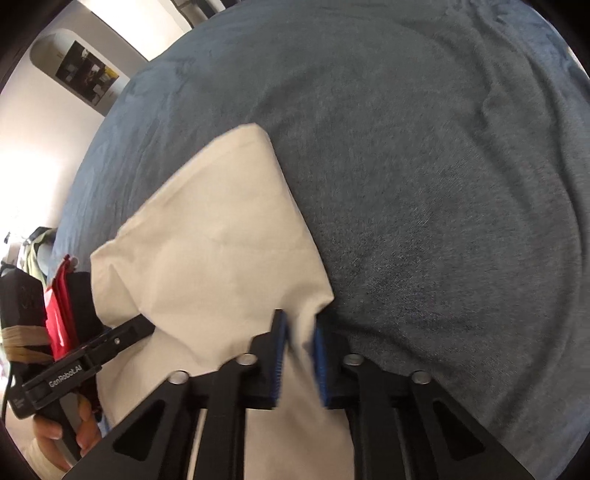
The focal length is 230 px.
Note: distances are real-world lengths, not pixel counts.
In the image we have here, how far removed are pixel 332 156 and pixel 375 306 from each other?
0.275 feet

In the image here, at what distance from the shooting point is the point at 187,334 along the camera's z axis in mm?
122

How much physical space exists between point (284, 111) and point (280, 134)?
0.085ft

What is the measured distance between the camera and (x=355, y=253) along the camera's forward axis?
101 mm

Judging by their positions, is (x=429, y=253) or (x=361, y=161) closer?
(x=429, y=253)

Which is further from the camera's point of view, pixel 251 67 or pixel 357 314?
pixel 251 67

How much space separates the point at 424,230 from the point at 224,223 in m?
0.103

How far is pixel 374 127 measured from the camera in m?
0.115

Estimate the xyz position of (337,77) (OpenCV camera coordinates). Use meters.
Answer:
(0.032, -0.140, 0.139)

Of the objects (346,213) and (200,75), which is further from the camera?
(200,75)

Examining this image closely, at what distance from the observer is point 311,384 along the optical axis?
91mm

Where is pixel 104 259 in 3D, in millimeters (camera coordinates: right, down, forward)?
(-181, 5, 156)

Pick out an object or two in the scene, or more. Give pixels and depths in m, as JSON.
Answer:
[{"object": "blue-grey bedsheet", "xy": [423, 155], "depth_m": 0.100}]

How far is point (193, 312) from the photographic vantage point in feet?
0.406

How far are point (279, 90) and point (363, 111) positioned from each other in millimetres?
82

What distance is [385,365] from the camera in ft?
0.286

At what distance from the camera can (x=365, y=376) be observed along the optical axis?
0.211 feet

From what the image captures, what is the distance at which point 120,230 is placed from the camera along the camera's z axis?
0.165 meters
